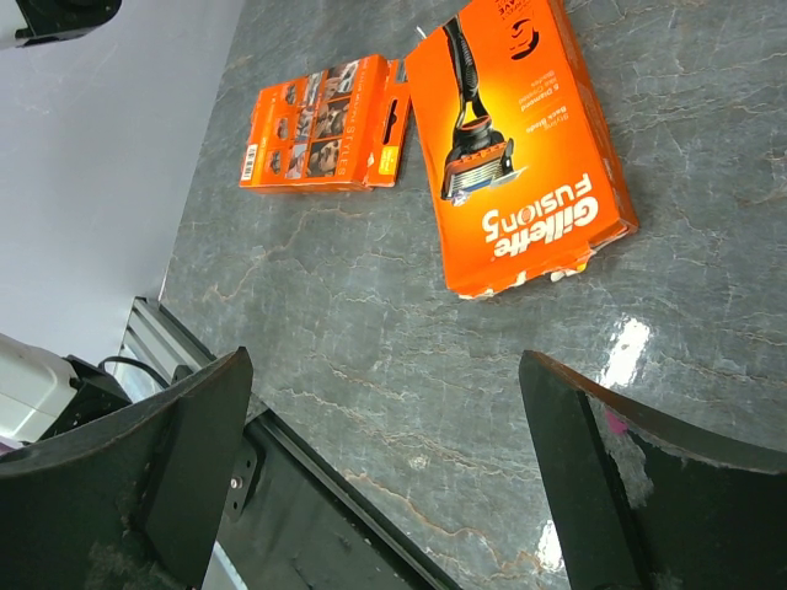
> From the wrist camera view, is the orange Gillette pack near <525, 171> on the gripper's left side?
No.
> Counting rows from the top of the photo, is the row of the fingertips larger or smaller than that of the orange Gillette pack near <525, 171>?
Larger.
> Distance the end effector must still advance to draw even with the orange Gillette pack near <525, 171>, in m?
0.133
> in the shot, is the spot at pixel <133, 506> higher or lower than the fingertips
Lower.
